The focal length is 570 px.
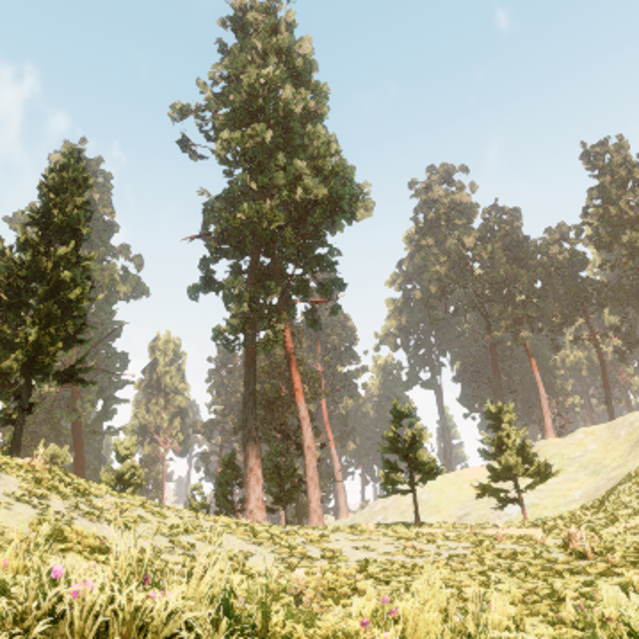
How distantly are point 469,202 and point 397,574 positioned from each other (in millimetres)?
75416

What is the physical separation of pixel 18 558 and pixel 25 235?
76.2 ft

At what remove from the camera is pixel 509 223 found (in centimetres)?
7752

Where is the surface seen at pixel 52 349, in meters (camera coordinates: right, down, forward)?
(-10.82, 1.22, 21.57)

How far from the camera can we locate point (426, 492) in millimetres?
63971

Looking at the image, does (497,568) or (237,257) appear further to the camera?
(237,257)

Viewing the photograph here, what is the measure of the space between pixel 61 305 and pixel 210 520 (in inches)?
453

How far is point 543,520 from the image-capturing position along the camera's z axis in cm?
2828

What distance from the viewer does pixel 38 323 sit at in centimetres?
2198

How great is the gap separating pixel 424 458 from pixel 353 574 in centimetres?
1416

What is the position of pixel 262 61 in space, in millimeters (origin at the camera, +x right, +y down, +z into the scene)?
(-4616, -19499, 43726)

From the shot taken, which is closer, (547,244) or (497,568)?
(497,568)

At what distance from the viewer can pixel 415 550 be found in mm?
18345

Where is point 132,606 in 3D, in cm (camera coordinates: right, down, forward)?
(-79, 121, 227)

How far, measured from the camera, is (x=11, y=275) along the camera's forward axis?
2409 centimetres

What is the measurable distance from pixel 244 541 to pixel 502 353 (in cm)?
6989

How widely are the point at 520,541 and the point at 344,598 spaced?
11294 millimetres

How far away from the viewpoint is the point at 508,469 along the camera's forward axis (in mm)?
37543

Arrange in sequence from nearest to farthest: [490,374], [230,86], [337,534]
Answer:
1. [337,534]
2. [230,86]
3. [490,374]

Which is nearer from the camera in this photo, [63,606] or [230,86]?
[63,606]

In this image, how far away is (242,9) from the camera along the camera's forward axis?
1817 inches

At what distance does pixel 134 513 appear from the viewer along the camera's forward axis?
16.1 meters

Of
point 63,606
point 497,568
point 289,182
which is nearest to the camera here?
point 63,606
